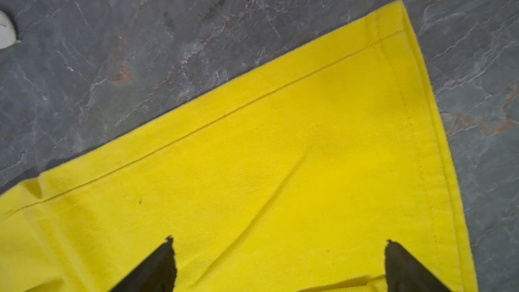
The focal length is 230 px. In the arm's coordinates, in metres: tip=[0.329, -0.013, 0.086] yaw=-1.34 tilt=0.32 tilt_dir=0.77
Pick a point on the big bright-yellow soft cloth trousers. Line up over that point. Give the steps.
Big bright-yellow soft cloth trousers: pixel (299, 166)
Where the gripper would land: (294, 182)
Error right in the image ≈ 0.003 m
Error up in the image ≈ 0.012 m
Image right, in the arm's axes = (cos(yaw), sin(yaw)) = (cos(-1.34), sin(-1.34)) = (0.229, -0.973)
Image up, in the arm's axes = (-sin(yaw), cos(yaw)) = (0.973, 0.229)
Move = error right × image right + error up × image up = 0.003 × (0.229, -0.973) + 0.012 × (0.973, 0.229) = (0.012, 0.000) m
New position = tip + move = (0.329, -0.013) + (0.012, 0.000) = (0.341, -0.013) m
Distance to move = √(0.012² + 0.000²) = 0.012 m
Lined up to begin with (within 0.02 m)? 0.012 < 0.02, so yes
